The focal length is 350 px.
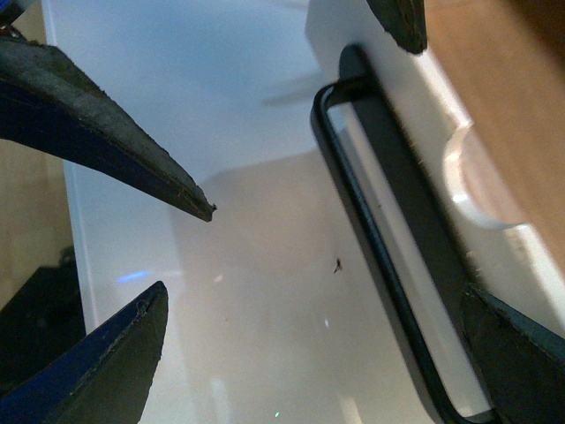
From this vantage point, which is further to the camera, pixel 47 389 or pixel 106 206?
pixel 106 206

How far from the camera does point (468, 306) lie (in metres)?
0.10

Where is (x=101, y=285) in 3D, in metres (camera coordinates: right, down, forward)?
(-0.150, 0.058, 0.290)

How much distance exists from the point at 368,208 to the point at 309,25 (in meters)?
0.14

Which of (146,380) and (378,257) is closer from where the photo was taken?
(146,380)

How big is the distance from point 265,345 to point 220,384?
4.5 cm

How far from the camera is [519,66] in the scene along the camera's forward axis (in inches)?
9.51

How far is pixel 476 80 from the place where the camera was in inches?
9.21

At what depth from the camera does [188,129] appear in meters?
0.35

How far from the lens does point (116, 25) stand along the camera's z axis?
0.39m

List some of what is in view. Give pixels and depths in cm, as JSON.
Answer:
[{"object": "notch", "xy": [477, 185], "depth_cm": 20.5}]

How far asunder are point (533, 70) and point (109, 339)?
298 millimetres

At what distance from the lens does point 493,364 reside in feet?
0.28

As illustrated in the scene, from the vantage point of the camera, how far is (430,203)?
0.15 meters

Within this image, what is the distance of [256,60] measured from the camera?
0.39 m

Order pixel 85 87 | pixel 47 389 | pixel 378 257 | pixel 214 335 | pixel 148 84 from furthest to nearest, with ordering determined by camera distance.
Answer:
pixel 148 84, pixel 214 335, pixel 378 257, pixel 85 87, pixel 47 389

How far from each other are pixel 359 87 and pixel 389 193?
5.4 centimetres

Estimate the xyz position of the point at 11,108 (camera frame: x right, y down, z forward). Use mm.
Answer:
(-63, -25, 80)
